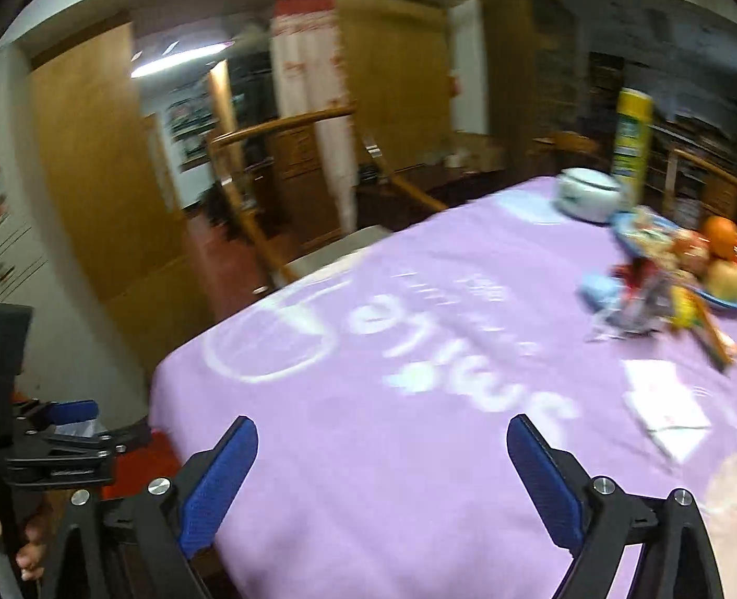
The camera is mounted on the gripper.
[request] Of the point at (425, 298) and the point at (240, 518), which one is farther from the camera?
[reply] The farther one is the point at (425, 298).
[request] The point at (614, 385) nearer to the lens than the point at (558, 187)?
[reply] Yep.
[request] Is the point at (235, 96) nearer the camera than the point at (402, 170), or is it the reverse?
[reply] It looks like the point at (402, 170) is nearer.
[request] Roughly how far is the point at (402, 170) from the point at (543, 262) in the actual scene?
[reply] Best guess: 197.6cm.
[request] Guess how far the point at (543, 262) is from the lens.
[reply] 39.6cm or so.
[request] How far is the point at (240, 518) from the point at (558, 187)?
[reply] Looks like 69.2cm.
